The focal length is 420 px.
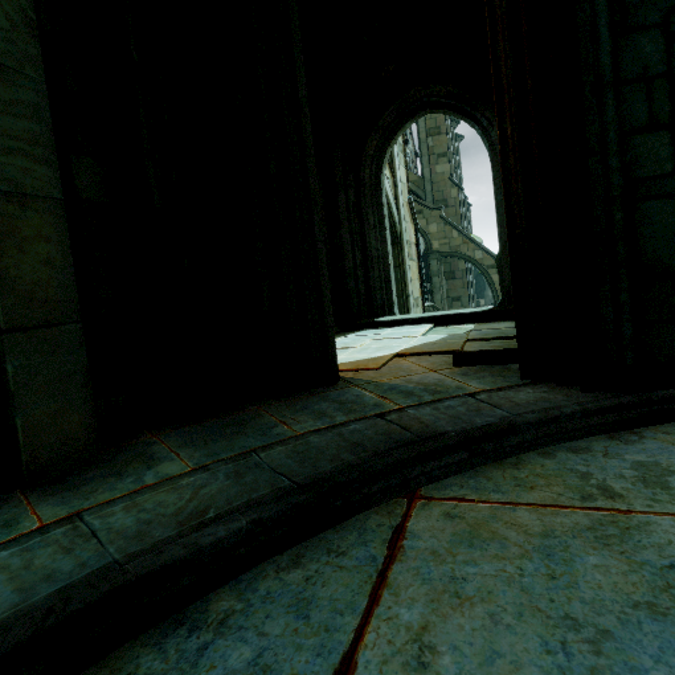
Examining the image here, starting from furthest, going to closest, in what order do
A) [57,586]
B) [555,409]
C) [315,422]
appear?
[315,422] → [555,409] → [57,586]

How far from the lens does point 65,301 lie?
9.11 feet

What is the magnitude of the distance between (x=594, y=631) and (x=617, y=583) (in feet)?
0.76

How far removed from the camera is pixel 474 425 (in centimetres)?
263

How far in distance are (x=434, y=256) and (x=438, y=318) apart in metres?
20.3

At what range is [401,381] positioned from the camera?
4.00m

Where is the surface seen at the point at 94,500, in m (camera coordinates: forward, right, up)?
(2.27, -1.24, -0.82)

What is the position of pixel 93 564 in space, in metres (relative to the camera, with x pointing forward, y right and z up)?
(1.71, -0.92, -0.85)

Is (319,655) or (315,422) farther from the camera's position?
(315,422)

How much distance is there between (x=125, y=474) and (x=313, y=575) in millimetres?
1530

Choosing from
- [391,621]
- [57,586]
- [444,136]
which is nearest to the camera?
[391,621]

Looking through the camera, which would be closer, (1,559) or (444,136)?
(1,559)

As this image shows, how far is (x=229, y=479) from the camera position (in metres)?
2.31

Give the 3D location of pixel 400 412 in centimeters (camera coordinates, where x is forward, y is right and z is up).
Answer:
(308, 46, -53)

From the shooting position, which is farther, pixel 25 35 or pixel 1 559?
pixel 25 35

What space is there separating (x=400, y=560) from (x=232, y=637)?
1.97ft

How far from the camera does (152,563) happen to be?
5.06ft

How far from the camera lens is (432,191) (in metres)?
31.0

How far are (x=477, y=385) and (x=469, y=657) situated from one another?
2547 millimetres

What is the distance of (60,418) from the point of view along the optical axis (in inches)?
107

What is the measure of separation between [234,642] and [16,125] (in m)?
2.96

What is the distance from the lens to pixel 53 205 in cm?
272

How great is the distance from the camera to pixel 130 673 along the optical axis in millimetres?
1272
